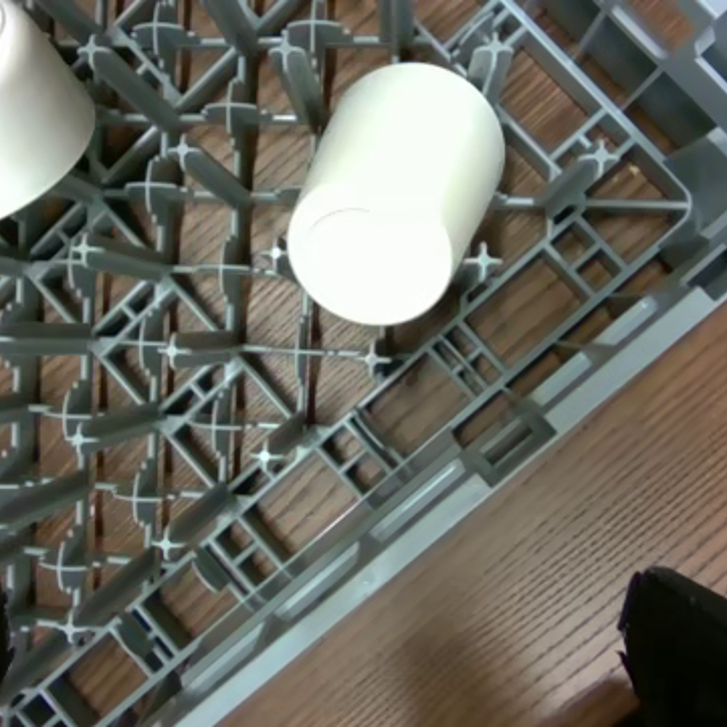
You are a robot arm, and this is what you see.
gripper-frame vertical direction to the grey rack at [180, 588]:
down
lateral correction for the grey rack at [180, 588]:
0.072 metres left
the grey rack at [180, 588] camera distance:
0.343 metres
